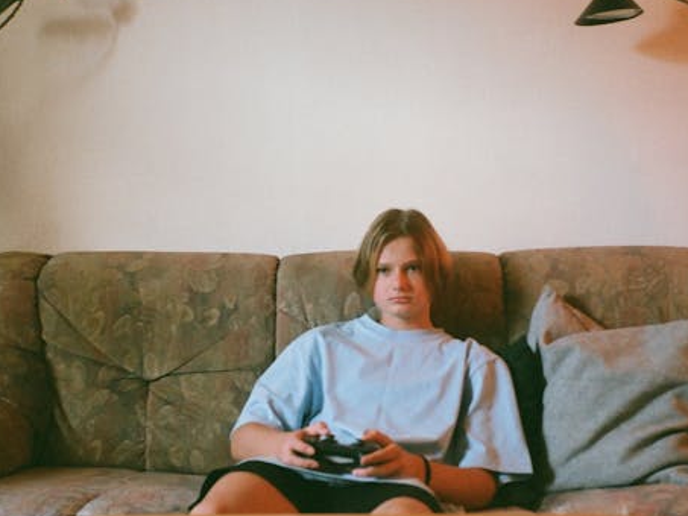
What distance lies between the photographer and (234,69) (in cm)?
236

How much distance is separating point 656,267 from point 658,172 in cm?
43

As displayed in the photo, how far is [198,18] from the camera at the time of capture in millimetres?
2360

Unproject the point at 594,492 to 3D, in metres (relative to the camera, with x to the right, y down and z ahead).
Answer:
(0.53, 0.50, 1.62)

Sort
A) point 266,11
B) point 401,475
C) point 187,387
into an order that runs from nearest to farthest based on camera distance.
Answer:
point 401,475 → point 187,387 → point 266,11

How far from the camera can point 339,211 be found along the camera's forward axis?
2341mm

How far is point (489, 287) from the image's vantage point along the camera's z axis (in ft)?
6.63

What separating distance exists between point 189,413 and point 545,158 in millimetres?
1275

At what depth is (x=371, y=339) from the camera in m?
1.83

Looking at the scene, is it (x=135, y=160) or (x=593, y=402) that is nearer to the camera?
(x=593, y=402)

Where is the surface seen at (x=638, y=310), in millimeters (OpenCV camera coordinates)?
(762, 135, 1944)

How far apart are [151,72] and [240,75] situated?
0.28m

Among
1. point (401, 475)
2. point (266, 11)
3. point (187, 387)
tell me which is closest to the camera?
point (401, 475)

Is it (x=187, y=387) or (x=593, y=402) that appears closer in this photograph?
(x=593, y=402)

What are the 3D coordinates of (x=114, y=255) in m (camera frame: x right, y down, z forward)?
(-0.63, -0.01, 2.12)

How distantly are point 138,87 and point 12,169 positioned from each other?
0.47 meters

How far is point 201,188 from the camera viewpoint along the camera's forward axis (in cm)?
237

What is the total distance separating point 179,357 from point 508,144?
1.15 metres

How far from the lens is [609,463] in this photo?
5.36ft

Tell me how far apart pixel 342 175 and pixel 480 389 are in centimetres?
89

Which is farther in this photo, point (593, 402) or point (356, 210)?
point (356, 210)

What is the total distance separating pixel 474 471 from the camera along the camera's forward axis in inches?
62.3

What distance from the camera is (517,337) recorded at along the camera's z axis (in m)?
1.98
